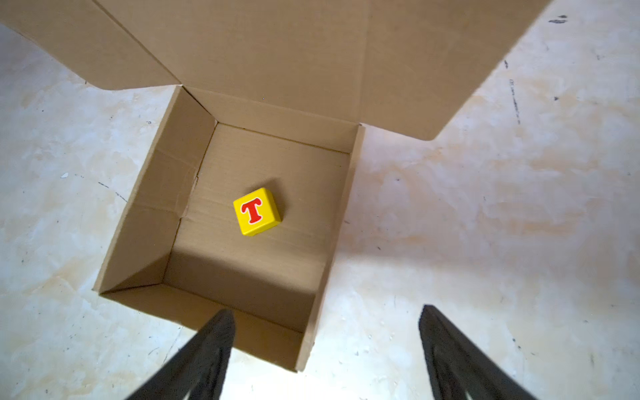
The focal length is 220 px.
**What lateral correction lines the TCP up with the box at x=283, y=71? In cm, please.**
left: 2.1cm

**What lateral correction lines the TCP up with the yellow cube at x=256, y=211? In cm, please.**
left: 5.3cm

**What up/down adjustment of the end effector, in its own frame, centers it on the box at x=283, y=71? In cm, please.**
up: 8.9cm

